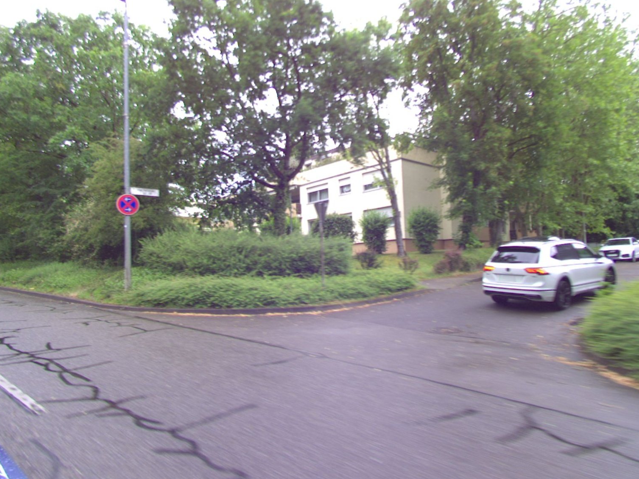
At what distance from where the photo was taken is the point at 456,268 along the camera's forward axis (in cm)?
1854

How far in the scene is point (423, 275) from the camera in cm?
1779

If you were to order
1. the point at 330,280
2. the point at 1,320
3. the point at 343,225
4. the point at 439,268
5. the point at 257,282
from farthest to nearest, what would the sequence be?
1. the point at 343,225
2. the point at 439,268
3. the point at 330,280
4. the point at 257,282
5. the point at 1,320

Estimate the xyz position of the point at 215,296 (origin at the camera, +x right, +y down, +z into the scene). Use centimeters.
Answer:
(-260, 140, 1064)

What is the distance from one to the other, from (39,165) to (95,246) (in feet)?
32.7

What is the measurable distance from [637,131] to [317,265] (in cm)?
2683

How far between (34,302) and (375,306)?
34.6ft

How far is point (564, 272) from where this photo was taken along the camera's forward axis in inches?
400

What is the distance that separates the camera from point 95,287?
14149mm

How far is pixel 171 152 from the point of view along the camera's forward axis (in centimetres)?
1853

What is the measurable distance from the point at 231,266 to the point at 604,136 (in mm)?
23939

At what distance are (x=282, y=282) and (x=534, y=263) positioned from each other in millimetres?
6739

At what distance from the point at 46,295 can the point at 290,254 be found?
870 centimetres

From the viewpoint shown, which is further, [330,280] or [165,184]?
[165,184]

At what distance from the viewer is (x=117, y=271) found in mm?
16806

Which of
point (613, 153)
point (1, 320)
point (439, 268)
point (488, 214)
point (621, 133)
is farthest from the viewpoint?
point (621, 133)

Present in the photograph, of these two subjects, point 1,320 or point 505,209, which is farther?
point 505,209

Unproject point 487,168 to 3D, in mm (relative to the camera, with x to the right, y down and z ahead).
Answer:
(8373, -3430, 20920)

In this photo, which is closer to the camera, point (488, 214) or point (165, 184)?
point (165, 184)

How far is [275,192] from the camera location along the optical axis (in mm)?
16112

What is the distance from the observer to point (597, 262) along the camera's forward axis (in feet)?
37.1

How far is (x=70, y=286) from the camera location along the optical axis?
1496 cm

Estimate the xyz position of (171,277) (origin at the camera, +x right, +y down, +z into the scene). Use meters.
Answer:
(-4.56, 1.14, 13.06)
